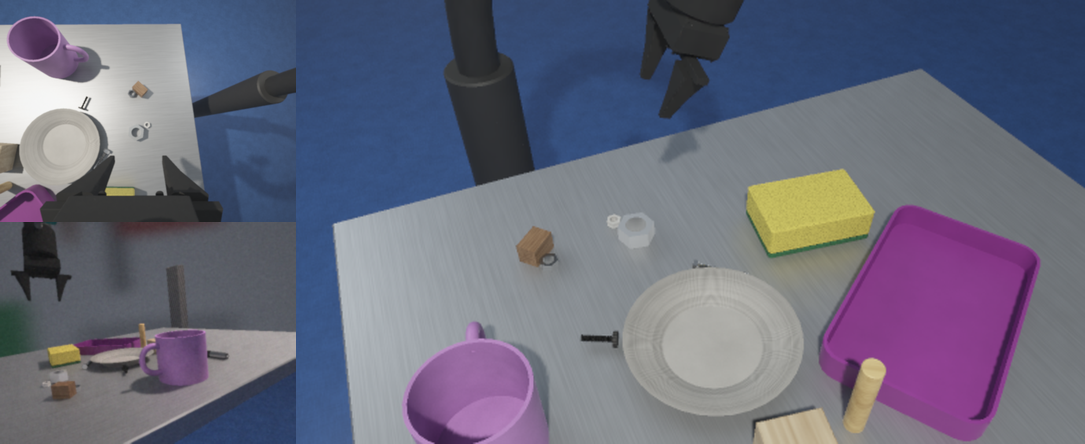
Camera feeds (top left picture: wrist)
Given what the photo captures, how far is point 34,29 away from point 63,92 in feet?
0.420

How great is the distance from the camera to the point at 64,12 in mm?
1128

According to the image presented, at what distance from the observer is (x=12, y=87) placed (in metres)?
0.283

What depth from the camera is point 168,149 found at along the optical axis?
0.300 meters

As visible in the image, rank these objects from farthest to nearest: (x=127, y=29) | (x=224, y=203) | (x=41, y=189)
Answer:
(x=224, y=203), (x=127, y=29), (x=41, y=189)

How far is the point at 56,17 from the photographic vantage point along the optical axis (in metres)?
1.115

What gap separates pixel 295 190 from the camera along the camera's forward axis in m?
1.134

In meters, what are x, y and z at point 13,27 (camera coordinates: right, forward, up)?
(-0.235, 0.225, 0.146)

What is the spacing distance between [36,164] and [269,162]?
5.292 ft

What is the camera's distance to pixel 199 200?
8.4cm

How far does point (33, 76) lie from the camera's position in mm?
290

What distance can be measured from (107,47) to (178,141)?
28.8 centimetres

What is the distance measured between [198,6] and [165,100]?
148.0 centimetres

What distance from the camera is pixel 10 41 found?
0.733 feet

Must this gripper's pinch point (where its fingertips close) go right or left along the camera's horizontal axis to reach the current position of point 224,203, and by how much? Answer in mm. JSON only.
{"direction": "right", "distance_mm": 638}

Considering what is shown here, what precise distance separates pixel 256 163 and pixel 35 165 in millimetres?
1511

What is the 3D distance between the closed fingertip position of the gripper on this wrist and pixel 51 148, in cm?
23.7

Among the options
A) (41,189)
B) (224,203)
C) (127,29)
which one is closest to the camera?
(41,189)

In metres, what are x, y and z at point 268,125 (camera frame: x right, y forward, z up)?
(1.116, 1.190, -0.135)

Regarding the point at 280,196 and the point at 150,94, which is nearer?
the point at 150,94

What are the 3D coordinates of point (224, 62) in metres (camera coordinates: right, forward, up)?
(0.733, 1.230, 0.463)

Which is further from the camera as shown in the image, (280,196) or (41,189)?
(280,196)

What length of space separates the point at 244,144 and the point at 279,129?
387 mm

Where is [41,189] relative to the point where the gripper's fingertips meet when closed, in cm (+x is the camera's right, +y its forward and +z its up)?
(-20.1, 11.9, -10.5)

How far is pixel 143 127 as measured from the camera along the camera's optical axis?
0.301 m

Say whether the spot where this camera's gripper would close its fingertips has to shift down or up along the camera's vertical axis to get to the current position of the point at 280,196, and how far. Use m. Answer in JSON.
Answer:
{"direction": "down", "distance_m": 0.691}
